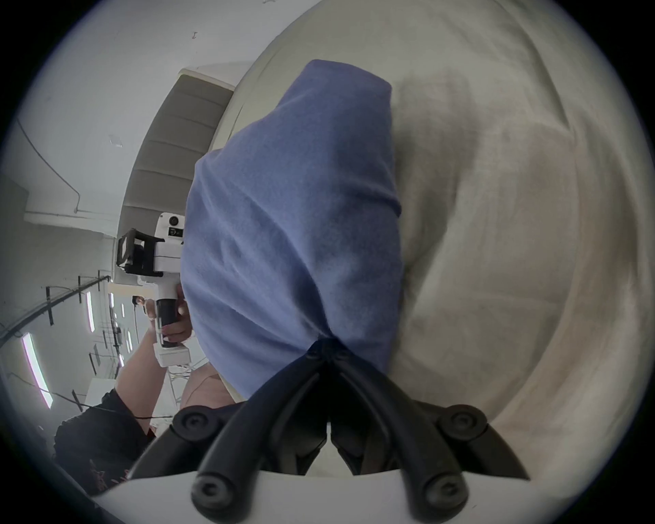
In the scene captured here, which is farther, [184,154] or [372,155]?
[184,154]

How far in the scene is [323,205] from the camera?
84 mm

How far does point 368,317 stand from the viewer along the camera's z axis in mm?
90

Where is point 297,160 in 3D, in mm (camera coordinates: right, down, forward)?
(-14, -49, 85)

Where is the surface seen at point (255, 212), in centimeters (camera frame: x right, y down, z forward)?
(-4.1, -2.8, 10.4)

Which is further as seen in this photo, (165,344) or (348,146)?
(165,344)

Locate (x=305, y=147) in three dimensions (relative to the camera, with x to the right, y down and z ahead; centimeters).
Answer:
(-1.1, -5.5, 8.2)

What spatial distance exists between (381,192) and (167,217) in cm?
31.8

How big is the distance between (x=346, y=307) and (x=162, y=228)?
0.30m

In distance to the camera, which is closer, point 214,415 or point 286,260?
point 214,415

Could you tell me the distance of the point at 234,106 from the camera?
444 mm

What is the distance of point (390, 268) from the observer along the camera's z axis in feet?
0.30

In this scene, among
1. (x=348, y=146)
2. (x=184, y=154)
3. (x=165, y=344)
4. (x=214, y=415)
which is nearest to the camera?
(x=214, y=415)

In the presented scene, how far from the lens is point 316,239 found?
8.8 cm

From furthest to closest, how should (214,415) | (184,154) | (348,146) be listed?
(184,154) > (348,146) > (214,415)

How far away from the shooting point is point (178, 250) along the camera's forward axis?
0.24 m

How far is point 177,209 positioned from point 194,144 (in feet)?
1.09

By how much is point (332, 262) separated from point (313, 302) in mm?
25

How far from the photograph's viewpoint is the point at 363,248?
0.09 meters

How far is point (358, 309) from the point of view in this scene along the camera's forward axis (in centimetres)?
8.9

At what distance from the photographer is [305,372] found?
0.241 feet

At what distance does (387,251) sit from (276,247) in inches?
2.23

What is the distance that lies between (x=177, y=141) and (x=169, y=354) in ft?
3.04
